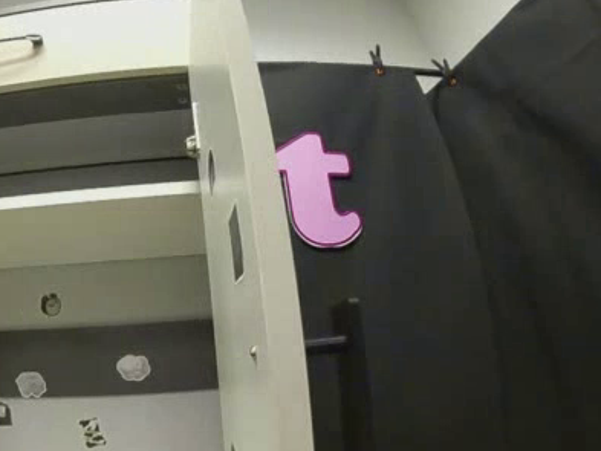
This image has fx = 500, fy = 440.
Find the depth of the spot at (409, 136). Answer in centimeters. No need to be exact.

102 centimeters.

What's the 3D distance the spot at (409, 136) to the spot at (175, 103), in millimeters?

608 millimeters.

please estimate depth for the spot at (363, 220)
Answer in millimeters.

927 millimeters.

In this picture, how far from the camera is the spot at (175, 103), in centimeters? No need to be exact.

54 centimeters.

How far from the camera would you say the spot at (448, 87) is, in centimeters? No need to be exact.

109 centimeters.

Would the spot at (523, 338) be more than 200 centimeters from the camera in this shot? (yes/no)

No.

